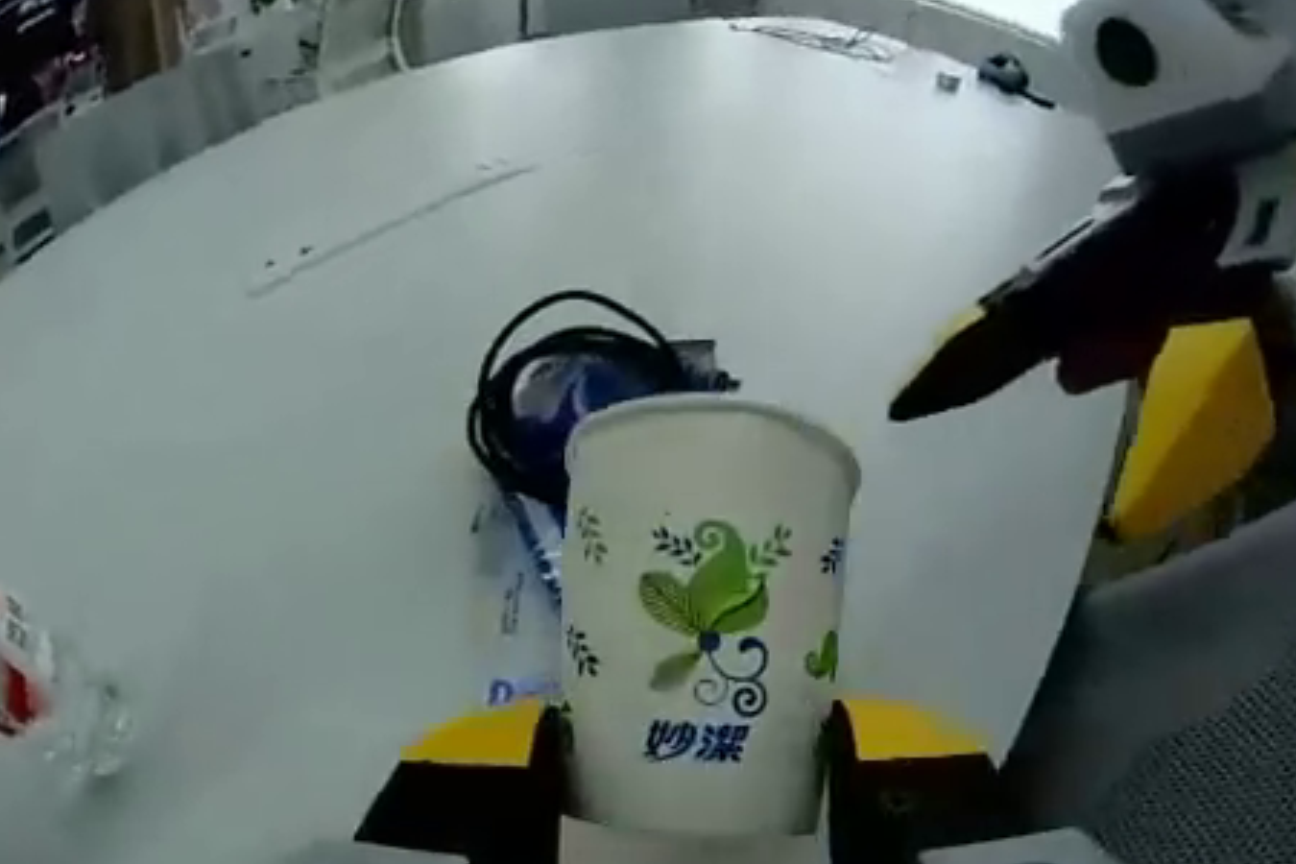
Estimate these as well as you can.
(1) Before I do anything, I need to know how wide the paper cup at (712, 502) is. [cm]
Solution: Side to side, the width of the paper cup at (712, 502) is about 5.1 cm.
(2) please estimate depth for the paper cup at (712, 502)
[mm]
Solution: In this image, the depth of the paper cup at (712, 502) is roughly 108 mm.
